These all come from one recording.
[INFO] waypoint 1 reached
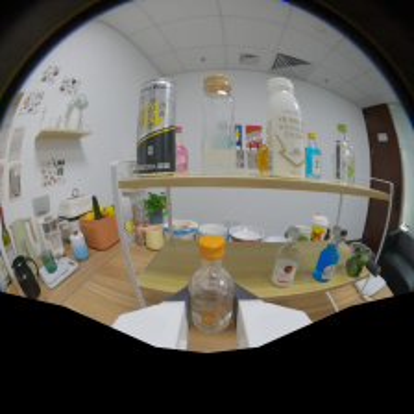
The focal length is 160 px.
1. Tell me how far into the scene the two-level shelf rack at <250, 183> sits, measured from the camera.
16.8 cm.
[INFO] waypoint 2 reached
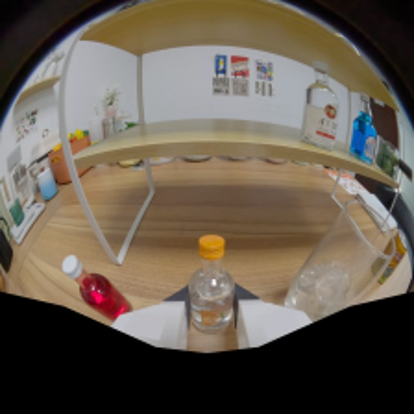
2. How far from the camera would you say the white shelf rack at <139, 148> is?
Roughly 10.4 cm.
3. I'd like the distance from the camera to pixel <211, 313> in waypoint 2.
Pixel <211, 313> in waypoint 2 sits about 9.5 cm away.
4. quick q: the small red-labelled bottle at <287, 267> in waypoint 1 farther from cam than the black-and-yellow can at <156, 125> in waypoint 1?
Yes
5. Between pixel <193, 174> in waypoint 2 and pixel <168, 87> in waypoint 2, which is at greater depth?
Pixel <168, 87> in waypoint 2, by depth.
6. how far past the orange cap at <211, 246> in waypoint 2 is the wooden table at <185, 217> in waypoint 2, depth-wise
19.8 cm farther.
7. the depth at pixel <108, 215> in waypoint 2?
The depth is 29.1 cm.
